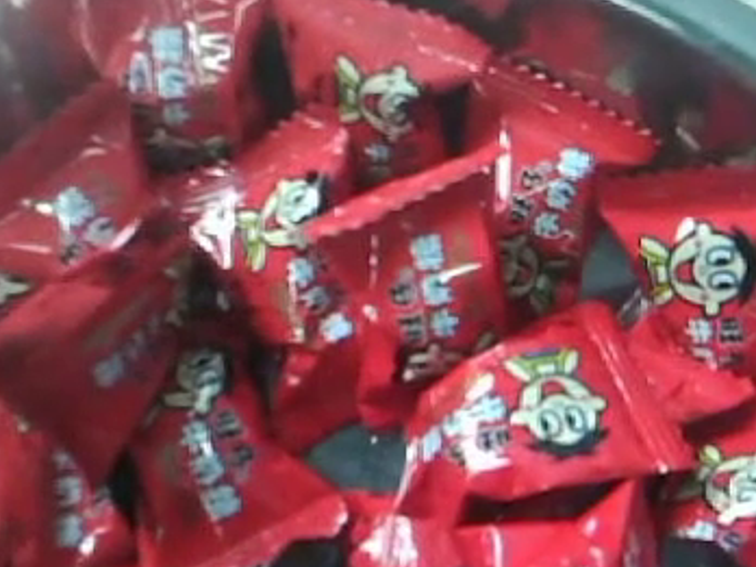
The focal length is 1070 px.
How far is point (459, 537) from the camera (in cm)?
13.8
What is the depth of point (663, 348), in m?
0.158
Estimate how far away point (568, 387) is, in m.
0.144
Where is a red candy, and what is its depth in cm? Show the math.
Location: (713, 233)
Edge pixels: (708, 168), (708, 363)
Size in the image = 363 - 168 = 195 px
Real size ≈ 2.8 cm
Depth = focal length · real size / size in the image = 1070 · 2.8 / 195 = 15.4 cm
